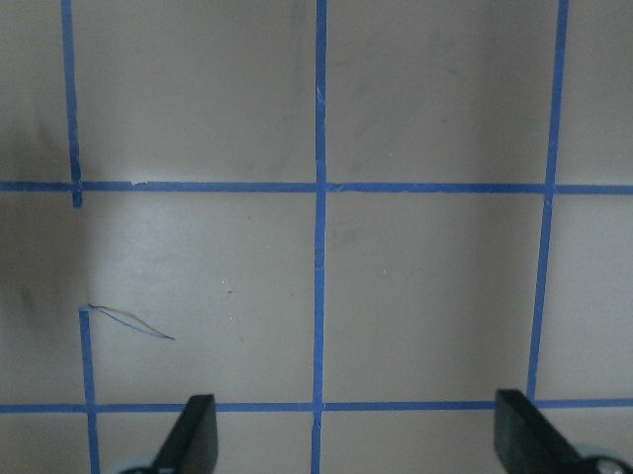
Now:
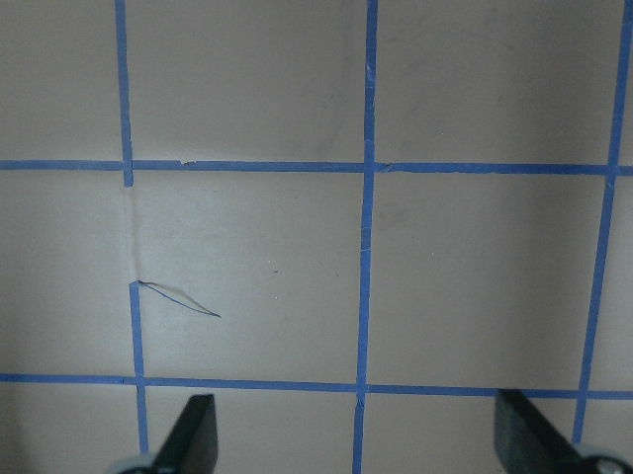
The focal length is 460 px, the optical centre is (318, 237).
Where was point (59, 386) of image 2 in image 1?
[4, 417]
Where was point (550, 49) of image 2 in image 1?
[489, 75]
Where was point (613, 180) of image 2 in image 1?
[551, 198]
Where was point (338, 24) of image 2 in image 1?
[288, 48]
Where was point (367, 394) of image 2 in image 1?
[323, 412]
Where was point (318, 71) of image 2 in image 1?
[270, 94]
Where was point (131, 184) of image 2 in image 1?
[79, 206]
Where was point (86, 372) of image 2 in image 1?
[33, 401]
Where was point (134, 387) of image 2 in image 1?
[84, 415]
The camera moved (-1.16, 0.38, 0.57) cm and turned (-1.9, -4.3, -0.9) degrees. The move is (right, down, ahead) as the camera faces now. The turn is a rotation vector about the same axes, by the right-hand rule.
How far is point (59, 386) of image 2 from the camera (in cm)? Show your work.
Same point in image 1: (4, 417)
Lens distortion: small
Corrected for the turn = (4, 417) rotated by (1.9, 4.3, 0.9) degrees = (53, 387)
Parallax in x = 53 - 59 = -6 px, too small to triangulate
Depth by eye ≈ 52.1 cm
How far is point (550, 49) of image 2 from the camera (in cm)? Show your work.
Same point in image 1: (489, 75)
Lens distortion: small
Corrected for the turn = (489, 75) rotated by (1.9, 4.3, 0.9) degrees = (535, 55)
Parallax in x = 535 - 550 = -15 px
Pixels from centre = 535 - 318 = 217 px
Depth = (focal length * move right - pixels from centre * move ahead) / parallax = (460 * (-1.16) - 217 * 0.57) / (-15) = (-533.6 - 123.69) / (-15) = -657.29 / (-15) = 43.8 cm
